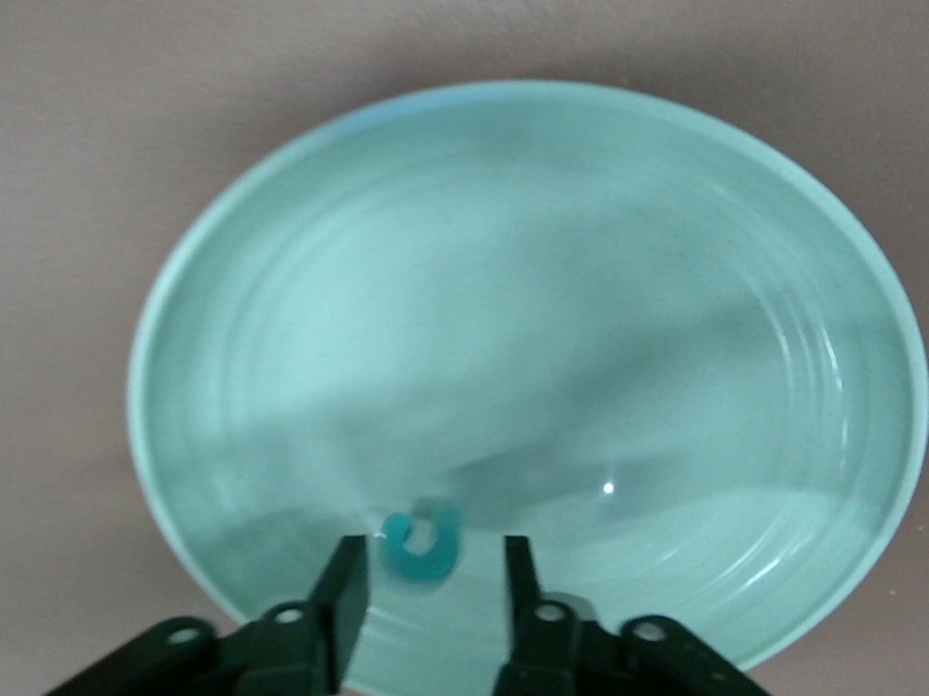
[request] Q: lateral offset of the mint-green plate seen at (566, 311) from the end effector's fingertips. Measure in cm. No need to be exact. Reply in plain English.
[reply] Around 4 centimetres right.
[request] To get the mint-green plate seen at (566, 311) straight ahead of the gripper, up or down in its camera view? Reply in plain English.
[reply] Go up.
